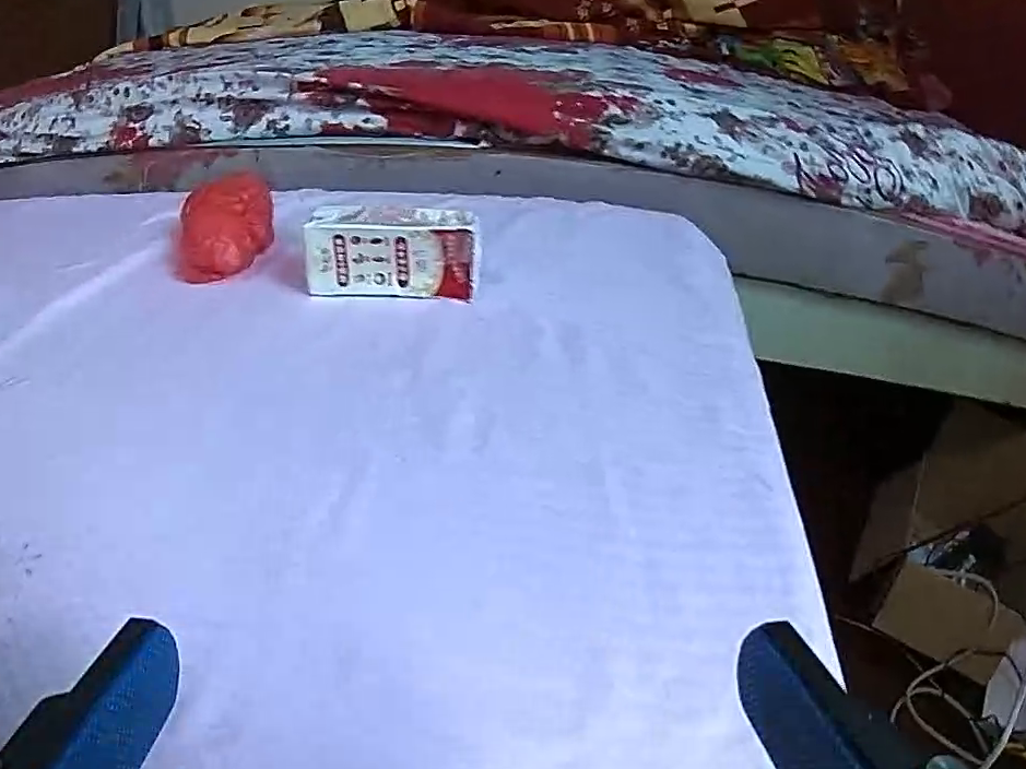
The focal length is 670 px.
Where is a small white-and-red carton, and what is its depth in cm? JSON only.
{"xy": [397, 251], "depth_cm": 40.5}
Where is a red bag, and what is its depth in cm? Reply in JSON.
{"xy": [227, 217], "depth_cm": 44.3}
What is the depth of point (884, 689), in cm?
64.4
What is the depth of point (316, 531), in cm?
26.3
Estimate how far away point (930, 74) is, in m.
1.018
